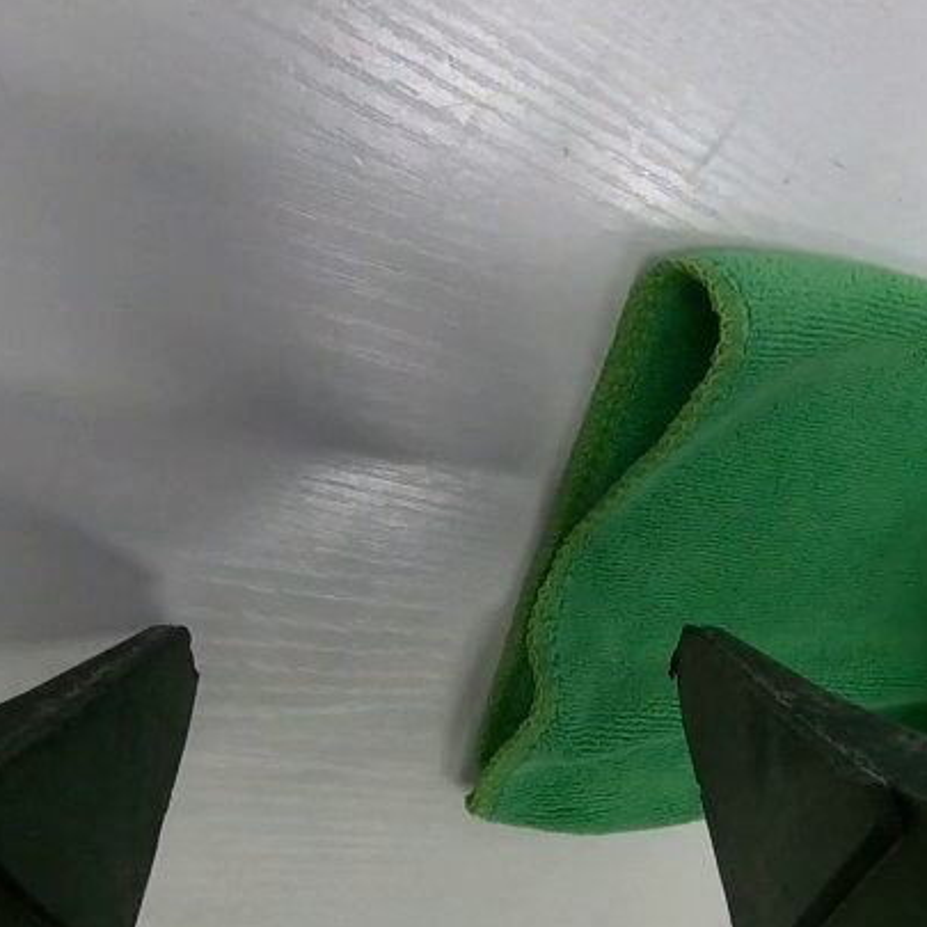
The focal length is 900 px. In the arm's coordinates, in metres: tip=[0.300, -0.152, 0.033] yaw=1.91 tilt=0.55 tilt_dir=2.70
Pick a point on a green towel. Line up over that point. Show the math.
Green towel: pixel (845, 463)
Spot straight below the gripper: (388, 574)
Error right in the image ≈ 0.099 m
Error up in the image ≈ 0.008 m
Image right, in the arm's axes = (cos(yaw), sin(yaw)) = (cos(1.91), sin(1.91)) = (-0.333, 0.943)
Image up, in the arm's axes = (-sin(yaw), cos(yaw)) = (-0.943, -0.333)
Move = error right · image right + error up · image up = 0.099 · (-0.333, 0.943) + 0.008 · (-0.943, -0.333) = (-0.041, 0.091) m
New position = tip + move = (0.300, -0.152) + (-0.041, 0.091) = (0.259, -0.061) m
Distance to move = √((-0.041)² + 0.091²) = 0.100 m
Lined up before the move (within 0.02 m)? 0.100 ≥ 0.02, so no
